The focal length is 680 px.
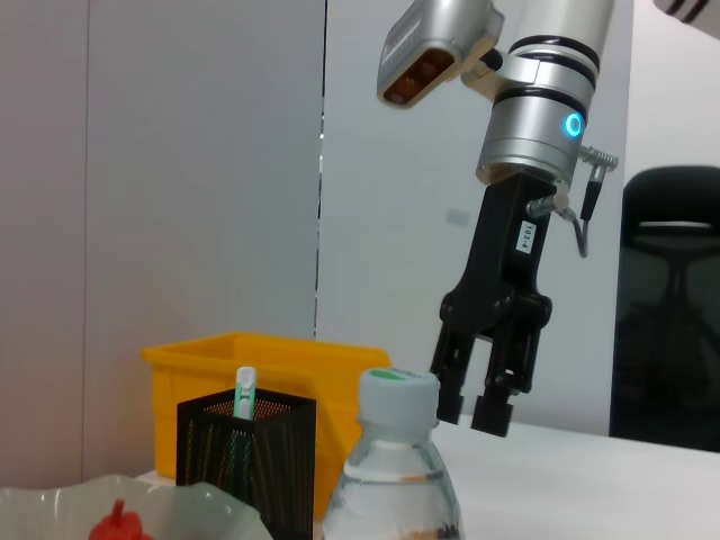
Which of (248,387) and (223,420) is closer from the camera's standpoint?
(223,420)

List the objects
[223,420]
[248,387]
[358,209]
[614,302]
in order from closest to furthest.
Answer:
[223,420] < [248,387] < [614,302] < [358,209]

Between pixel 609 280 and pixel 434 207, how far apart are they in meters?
0.240

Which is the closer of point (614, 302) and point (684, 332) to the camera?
point (614, 302)

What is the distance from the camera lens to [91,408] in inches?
25.05

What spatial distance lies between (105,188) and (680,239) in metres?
1.972

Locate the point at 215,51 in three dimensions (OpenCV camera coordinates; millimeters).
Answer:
(-151, -245, 760)

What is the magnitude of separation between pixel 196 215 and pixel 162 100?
12.4 cm

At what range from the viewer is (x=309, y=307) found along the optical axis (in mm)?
970

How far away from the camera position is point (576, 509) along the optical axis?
23.50 inches

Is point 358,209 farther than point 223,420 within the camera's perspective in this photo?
Yes

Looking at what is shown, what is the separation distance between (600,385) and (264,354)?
436 millimetres

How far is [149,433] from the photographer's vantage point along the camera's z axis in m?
0.700

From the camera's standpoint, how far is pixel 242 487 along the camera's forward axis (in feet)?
1.492

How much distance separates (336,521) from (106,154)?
0.476m

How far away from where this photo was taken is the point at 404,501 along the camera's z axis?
0.256 m

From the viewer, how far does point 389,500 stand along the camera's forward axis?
256mm

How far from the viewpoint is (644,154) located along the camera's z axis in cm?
227.0

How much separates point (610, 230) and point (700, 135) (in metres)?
1.614

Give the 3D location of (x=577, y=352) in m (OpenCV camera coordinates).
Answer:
(0.287, 0.102, 0.878)

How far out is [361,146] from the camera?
3.121 ft

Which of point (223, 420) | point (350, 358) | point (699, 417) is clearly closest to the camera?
point (223, 420)

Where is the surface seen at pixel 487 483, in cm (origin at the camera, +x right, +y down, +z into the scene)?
(12.8, 19.9, 65.1)
